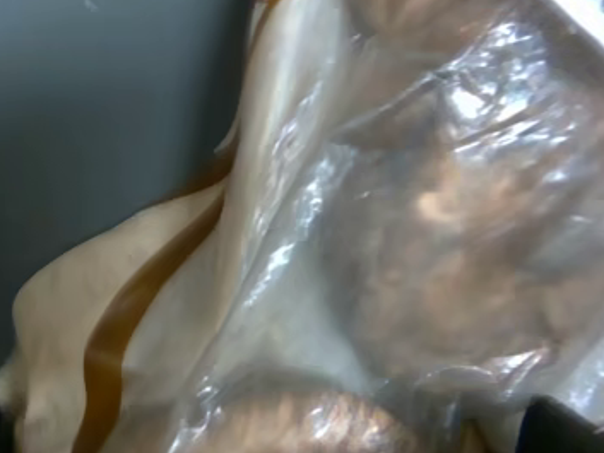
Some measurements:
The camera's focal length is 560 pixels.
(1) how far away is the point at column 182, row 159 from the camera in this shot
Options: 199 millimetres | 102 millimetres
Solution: 102 millimetres
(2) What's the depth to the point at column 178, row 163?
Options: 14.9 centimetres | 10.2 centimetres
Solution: 10.2 centimetres
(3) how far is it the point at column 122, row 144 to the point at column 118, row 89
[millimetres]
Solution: 10 millimetres
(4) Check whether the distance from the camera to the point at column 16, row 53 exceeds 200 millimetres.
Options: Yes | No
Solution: No
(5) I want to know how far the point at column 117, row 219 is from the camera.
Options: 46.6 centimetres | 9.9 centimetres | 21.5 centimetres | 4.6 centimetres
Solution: 9.9 centimetres
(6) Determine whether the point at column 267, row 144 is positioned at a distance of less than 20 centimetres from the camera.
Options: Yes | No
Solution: Yes
